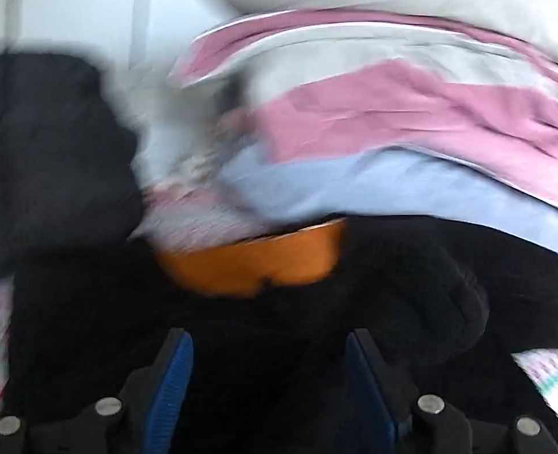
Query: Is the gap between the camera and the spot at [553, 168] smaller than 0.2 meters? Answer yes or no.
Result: no
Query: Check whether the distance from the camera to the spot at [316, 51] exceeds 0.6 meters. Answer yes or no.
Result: no
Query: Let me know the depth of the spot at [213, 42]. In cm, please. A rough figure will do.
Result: ~39 centimeters
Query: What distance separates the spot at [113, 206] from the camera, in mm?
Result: ~344 millimeters
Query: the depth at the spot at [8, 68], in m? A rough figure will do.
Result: ~0.33 meters
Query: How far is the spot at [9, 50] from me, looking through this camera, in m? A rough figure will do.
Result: ~0.35 meters
